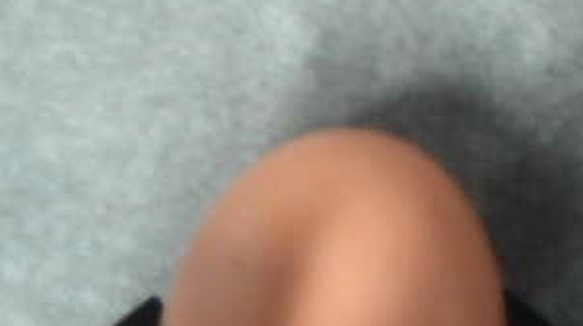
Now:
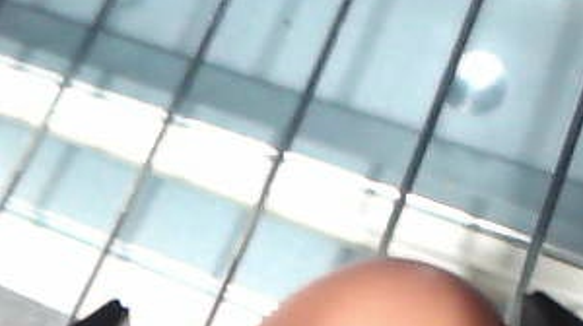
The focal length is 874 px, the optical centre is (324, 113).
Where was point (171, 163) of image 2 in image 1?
out of view
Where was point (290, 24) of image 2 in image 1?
out of view
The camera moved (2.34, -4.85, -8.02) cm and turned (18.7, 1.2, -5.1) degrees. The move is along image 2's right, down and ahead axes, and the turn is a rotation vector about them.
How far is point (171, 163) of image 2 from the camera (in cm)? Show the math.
Match in image 1: out of view, so can't triangulate
Estimated depth ≈ 19.8 cm
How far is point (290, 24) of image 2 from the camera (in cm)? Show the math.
Match in image 1: out of view, so can't triangulate
Estimated depth ≈ 23.1 cm
